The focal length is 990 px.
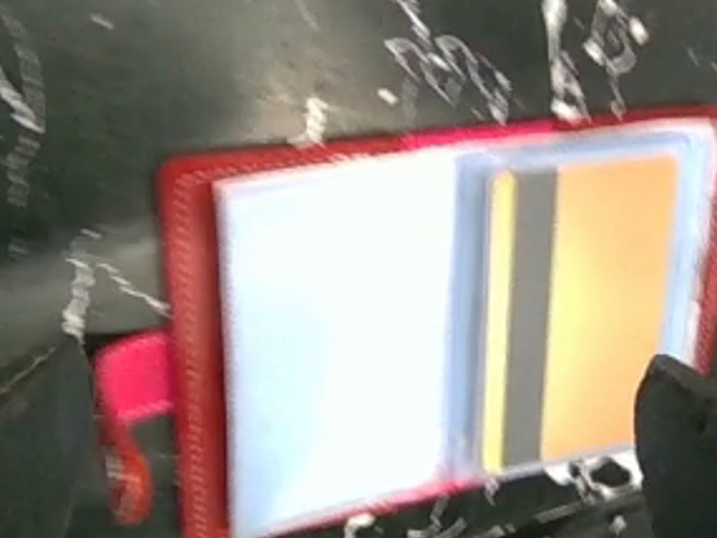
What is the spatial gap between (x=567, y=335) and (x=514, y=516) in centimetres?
6.6

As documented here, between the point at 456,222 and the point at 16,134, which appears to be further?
the point at 456,222

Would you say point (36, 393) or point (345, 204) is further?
point (345, 204)

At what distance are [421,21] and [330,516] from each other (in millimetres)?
129

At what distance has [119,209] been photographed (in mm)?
220

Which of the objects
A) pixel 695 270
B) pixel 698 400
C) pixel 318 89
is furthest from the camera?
pixel 695 270

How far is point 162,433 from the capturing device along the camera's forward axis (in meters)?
0.24

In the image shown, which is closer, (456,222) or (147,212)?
(147,212)

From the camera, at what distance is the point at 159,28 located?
20.9 centimetres

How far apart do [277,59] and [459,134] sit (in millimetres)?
51

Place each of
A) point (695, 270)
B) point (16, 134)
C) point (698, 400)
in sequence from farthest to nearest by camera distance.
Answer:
point (695, 270) → point (16, 134) → point (698, 400)

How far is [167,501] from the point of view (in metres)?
0.25

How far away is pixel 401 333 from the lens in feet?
0.81

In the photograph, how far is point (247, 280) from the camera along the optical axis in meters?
0.23

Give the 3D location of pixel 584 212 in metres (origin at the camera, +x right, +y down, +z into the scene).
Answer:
(0.059, -0.015, 0.255)

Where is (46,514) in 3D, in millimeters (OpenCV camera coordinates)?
(-43, 33, 135)

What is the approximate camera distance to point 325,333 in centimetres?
23.8

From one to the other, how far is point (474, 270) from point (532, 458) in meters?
0.06

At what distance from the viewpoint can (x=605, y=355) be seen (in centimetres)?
27.3

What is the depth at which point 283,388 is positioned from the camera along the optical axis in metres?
0.24

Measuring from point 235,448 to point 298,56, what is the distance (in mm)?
94

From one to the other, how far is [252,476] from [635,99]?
140mm

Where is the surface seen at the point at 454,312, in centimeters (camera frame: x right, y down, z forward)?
(2.4, 1.1, 25.1)
